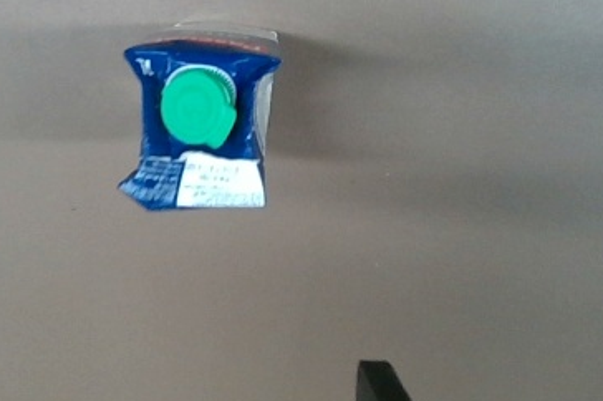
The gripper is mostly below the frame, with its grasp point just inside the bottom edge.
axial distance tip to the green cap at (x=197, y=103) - 4 inches
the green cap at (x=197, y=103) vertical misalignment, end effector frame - up by 3 inches
